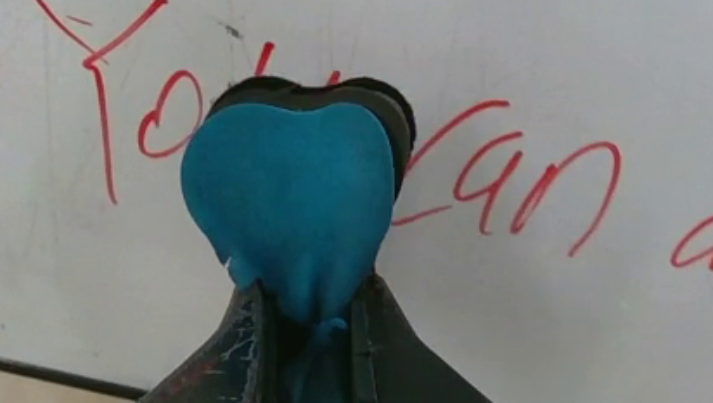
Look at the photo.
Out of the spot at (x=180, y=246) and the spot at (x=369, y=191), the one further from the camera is the spot at (x=180, y=246).
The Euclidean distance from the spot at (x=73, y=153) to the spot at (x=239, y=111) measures 9.3 cm.
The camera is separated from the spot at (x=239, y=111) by 11.7 cm.
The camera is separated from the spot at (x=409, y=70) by 16.6 cm.
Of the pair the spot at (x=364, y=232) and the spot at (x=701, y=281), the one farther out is the spot at (x=701, y=281).
